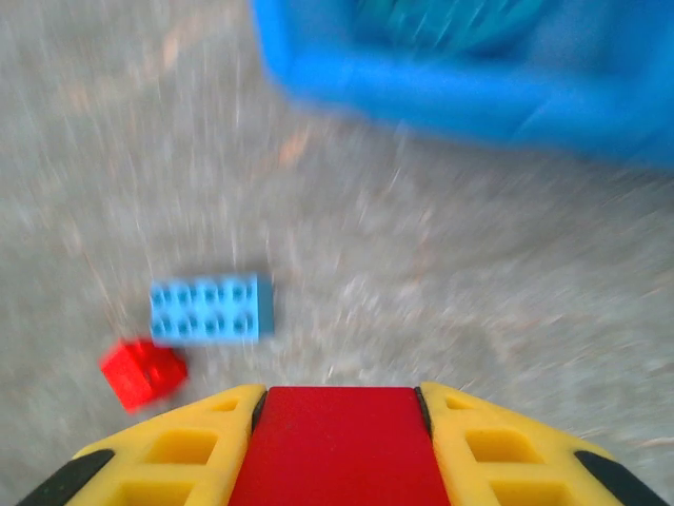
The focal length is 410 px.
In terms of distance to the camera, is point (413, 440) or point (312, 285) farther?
point (312, 285)

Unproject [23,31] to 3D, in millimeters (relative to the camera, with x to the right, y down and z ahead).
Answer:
(-233, -160, 300)

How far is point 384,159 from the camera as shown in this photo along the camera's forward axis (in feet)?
0.721

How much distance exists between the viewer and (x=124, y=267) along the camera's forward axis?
10.00 inches

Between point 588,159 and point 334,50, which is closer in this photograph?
point 334,50

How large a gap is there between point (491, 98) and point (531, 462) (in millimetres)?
134

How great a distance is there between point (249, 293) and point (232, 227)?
49mm

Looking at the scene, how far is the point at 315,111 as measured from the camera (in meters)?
0.233

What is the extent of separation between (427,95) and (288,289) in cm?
12.1

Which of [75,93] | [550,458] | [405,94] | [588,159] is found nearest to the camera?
[550,458]

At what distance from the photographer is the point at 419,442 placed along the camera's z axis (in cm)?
6.7

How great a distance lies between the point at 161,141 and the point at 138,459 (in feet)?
0.772

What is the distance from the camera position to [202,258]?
0.790 ft

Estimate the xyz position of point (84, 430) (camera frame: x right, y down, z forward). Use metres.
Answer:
(-0.156, 0.110, 0.248)

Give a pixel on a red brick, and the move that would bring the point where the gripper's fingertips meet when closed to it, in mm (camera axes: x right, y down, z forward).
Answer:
(339, 453), offset (-1, -4, -30)

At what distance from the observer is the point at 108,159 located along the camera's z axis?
266mm

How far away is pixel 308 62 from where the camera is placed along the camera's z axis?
0.573ft

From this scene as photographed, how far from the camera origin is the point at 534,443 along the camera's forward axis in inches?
2.54
